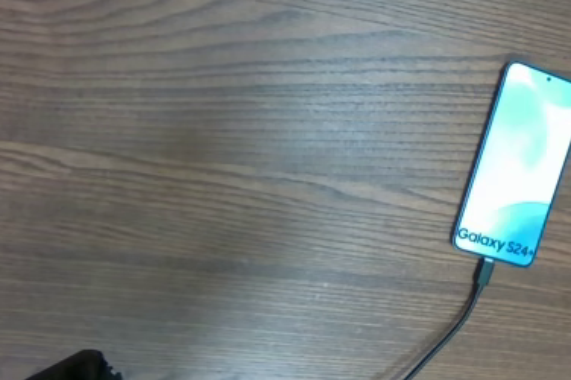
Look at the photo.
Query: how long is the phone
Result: about 156 millimetres
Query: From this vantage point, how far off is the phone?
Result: about 399 millimetres
